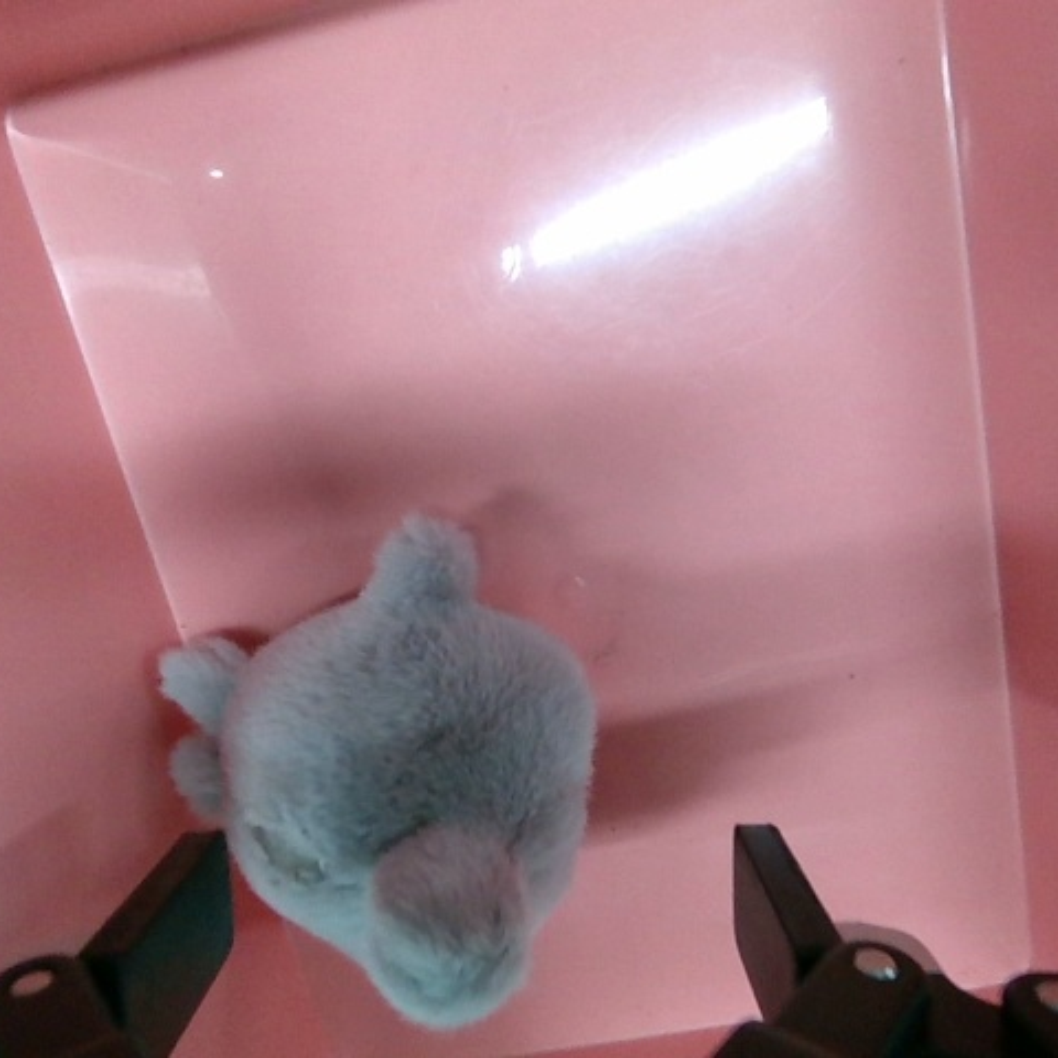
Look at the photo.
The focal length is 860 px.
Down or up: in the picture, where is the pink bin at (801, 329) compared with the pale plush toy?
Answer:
up
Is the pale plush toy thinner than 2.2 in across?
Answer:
no
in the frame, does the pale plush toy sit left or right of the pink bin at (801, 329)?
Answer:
left
